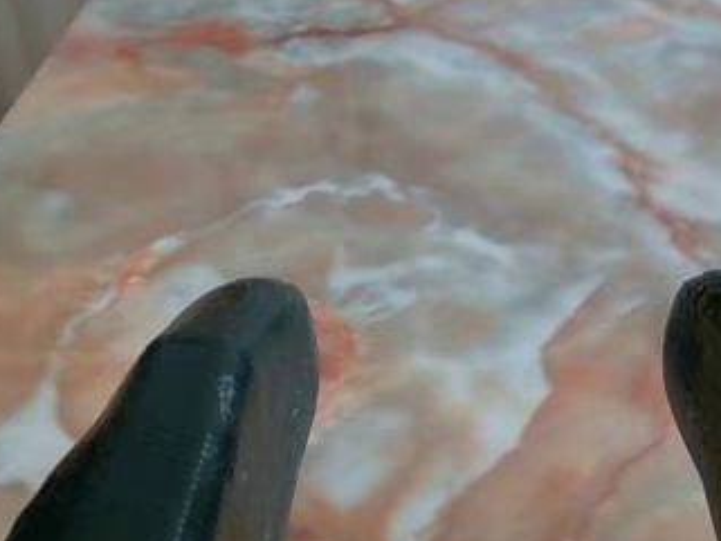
<question>Has the surface at (396, 70) got more than 100 cm of space between it and the camera?
(A) Yes (B) No</question>
<answer>B</answer>
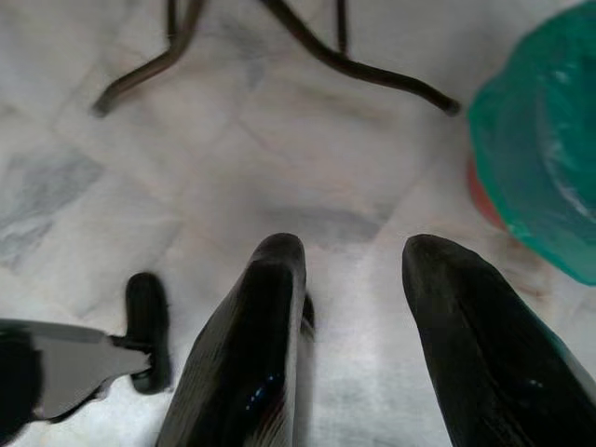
<question>Has the surface at (65, 291) got more than 50 cm of space between it and the camera?
(A) No (B) Yes</question>
<answer>B</answer>
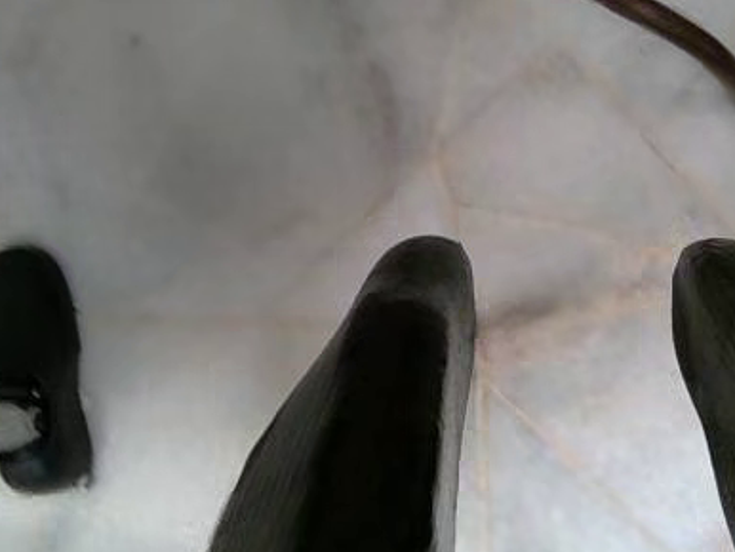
<question>Has the surface at (181, 96) got more than 40 cm of space between it and the camera?
(A) Yes (B) No</question>
<answer>A</answer>
